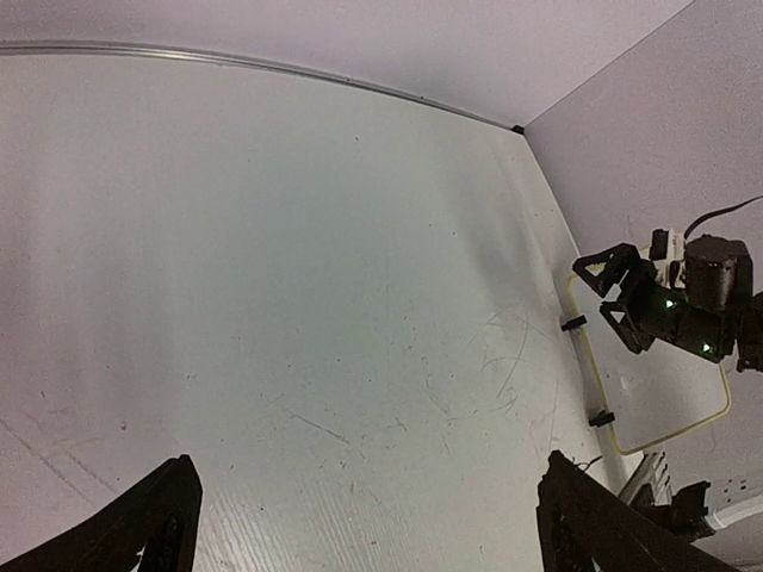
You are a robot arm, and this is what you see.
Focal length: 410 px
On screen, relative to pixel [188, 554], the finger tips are higher.
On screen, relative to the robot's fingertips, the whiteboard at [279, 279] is higher.
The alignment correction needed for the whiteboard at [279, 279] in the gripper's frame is 3.2 inches to the left and 2.5 inches down.
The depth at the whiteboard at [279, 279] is 13.8 inches.
